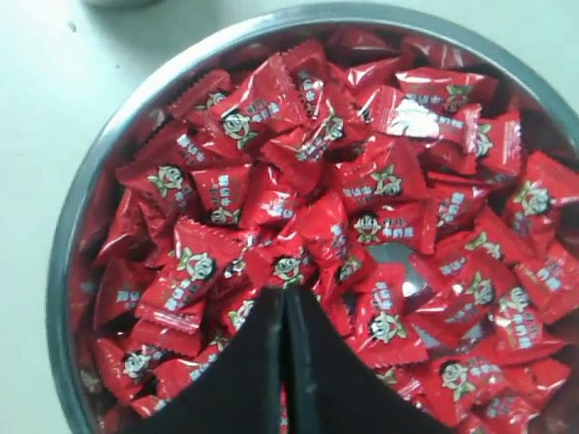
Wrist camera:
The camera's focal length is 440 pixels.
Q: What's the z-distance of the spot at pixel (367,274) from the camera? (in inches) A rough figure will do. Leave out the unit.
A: 8
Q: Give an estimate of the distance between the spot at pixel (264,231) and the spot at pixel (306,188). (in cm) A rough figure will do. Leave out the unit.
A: 3
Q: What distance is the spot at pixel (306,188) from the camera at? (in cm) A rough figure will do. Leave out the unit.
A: 20
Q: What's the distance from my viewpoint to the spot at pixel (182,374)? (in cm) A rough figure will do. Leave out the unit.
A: 19
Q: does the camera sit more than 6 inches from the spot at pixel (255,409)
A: no
